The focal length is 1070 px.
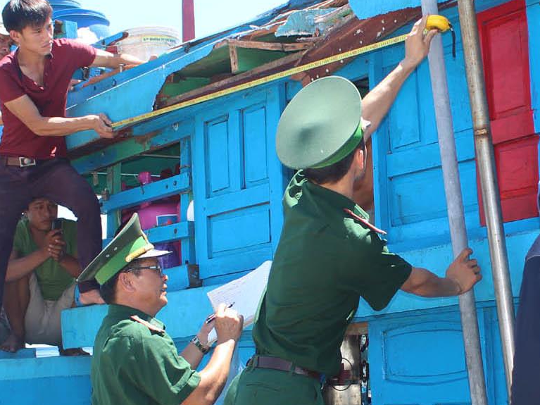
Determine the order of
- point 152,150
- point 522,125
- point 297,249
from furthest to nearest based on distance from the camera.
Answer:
point 152,150
point 522,125
point 297,249

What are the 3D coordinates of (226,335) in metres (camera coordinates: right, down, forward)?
(-0.19, 0.58, 4.70)

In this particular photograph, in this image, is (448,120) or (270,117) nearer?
(448,120)

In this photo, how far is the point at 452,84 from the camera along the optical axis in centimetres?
511

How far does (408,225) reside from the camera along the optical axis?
5.38 m

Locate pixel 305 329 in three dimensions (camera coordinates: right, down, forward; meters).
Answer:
(0.14, 0.49, 4.17)

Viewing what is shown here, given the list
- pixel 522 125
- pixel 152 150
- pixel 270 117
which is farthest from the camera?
pixel 152 150

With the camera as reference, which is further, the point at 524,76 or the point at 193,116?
the point at 193,116

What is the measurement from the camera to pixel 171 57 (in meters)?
7.00

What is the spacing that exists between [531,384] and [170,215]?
4596mm

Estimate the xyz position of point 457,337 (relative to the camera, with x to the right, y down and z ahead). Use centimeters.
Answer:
(88, 63, 505)

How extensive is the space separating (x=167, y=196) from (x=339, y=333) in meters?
3.31

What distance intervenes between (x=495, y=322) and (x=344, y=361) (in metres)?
3.10

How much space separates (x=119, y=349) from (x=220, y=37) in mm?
2685

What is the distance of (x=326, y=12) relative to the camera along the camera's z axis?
5747 millimetres

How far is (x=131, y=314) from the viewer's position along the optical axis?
4903 mm

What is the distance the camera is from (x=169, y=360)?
15.2 ft

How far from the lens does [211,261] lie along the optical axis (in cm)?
677

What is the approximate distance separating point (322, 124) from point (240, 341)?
9.20 feet

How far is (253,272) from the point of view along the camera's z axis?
17.5 ft

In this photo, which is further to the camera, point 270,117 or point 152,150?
point 152,150

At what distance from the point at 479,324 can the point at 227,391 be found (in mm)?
1251

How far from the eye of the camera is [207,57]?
640cm
